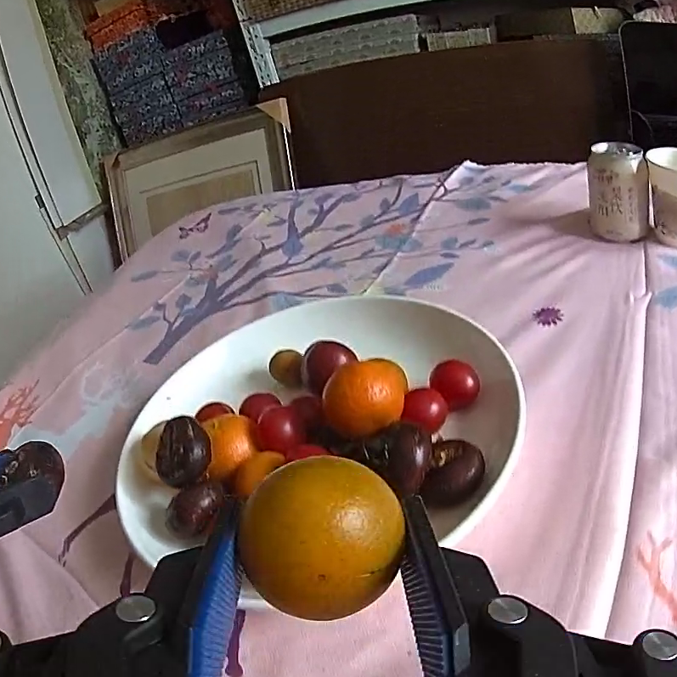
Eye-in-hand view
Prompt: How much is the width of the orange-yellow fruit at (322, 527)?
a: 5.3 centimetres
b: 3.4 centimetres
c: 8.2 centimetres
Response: b

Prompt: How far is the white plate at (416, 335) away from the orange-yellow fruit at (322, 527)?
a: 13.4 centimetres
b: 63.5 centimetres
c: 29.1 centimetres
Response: c

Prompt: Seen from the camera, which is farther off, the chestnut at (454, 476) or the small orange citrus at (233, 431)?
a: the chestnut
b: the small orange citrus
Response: b

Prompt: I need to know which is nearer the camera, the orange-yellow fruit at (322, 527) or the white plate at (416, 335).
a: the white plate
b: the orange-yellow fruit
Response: b

